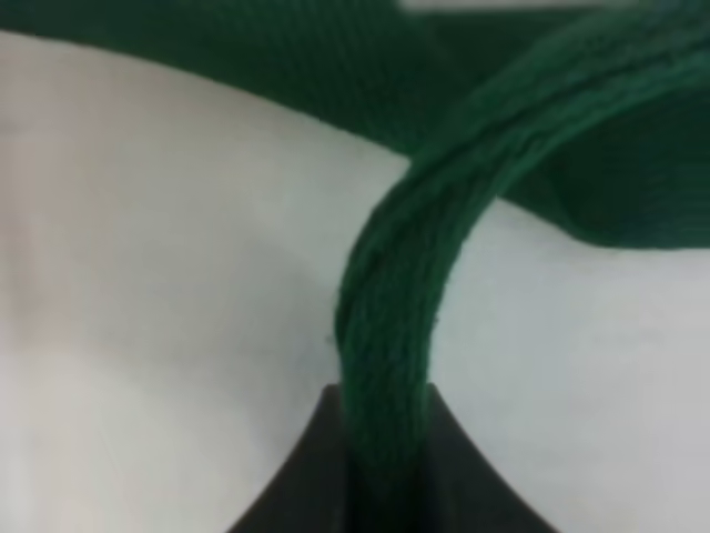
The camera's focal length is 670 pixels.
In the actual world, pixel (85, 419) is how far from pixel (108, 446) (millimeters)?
Roughly 10 millimetres.
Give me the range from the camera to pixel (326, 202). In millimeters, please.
It's 162 millimetres away.
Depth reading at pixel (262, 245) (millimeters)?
It's roughly 165 millimetres from the lens.
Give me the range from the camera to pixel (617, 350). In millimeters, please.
About 165 millimetres from the camera.
